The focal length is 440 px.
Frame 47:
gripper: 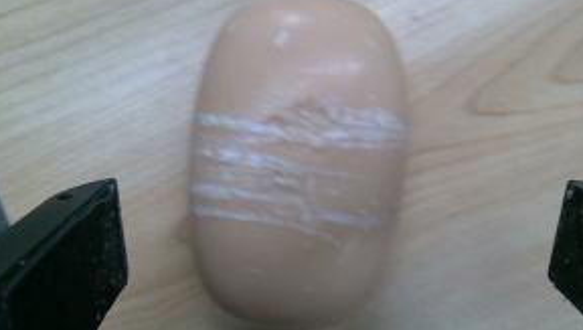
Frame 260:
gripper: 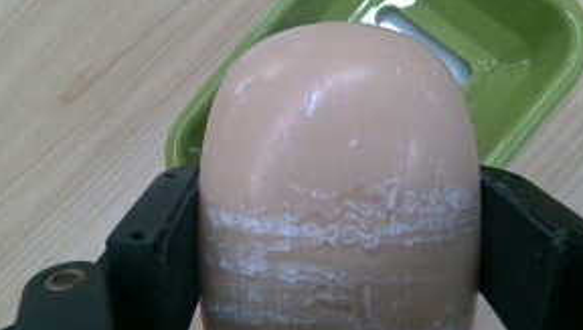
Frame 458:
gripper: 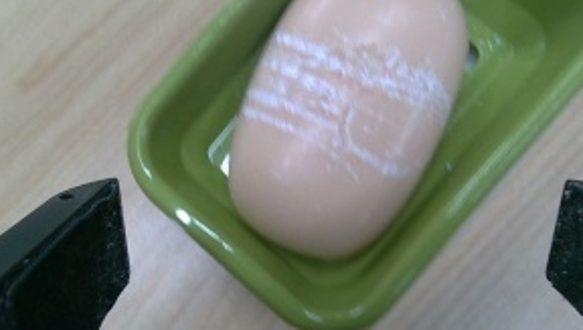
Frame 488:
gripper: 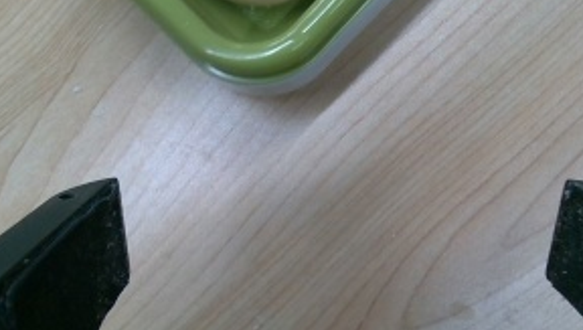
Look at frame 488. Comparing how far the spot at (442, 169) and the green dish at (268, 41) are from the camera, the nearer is the green dish at (268, 41).
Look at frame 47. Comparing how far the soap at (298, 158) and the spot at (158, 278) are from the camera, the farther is the spot at (158, 278).
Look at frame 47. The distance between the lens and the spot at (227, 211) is 4.3 inches.
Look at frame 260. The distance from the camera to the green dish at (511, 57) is 6.3 inches.
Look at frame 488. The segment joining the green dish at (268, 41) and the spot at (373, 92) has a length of 1.6 inches.
